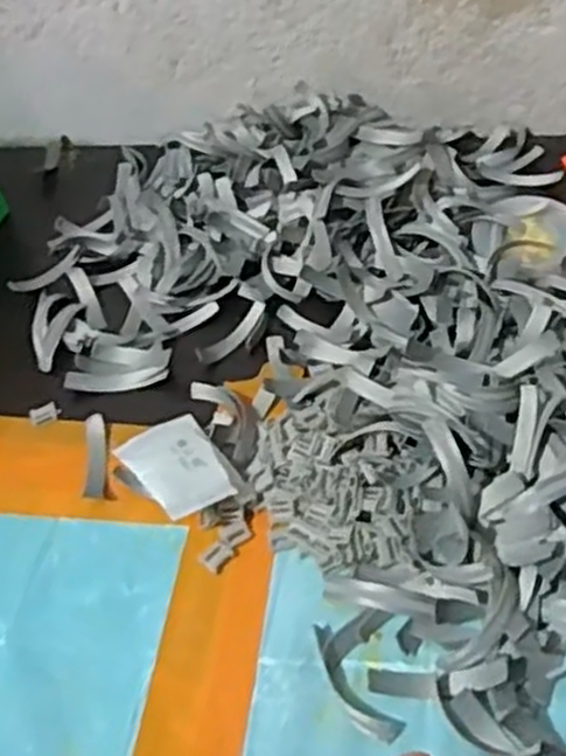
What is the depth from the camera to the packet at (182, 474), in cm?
41.7
